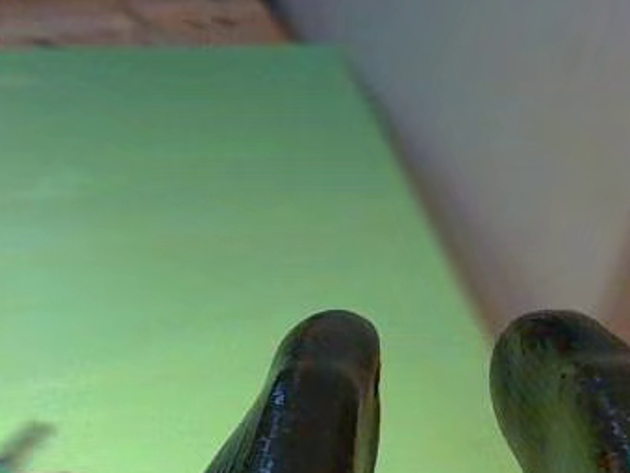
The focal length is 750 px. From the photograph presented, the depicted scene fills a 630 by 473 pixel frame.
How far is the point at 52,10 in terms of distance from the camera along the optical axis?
88.6 centimetres

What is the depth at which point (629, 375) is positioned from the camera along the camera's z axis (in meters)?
0.072

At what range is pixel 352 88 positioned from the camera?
69.6cm

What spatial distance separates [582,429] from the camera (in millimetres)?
70

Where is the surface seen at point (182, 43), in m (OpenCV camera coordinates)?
(-0.142, -0.208, 0.846)

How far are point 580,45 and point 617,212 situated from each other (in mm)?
86

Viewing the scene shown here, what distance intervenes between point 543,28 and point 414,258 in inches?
6.94

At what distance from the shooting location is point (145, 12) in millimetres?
887

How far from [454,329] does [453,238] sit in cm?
11.5

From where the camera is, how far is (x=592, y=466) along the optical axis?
0.067 m

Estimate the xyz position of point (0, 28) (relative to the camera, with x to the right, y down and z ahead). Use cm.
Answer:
(-33.6, -22.2, 85.6)

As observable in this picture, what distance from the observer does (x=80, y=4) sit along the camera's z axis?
894mm

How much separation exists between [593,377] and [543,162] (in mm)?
370

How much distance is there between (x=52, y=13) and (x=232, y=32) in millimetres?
201

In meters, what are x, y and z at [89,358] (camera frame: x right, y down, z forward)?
(-0.122, 0.068, 0.418)

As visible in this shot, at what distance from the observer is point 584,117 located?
0.377m

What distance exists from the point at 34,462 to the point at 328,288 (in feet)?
0.646

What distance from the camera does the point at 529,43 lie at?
413mm
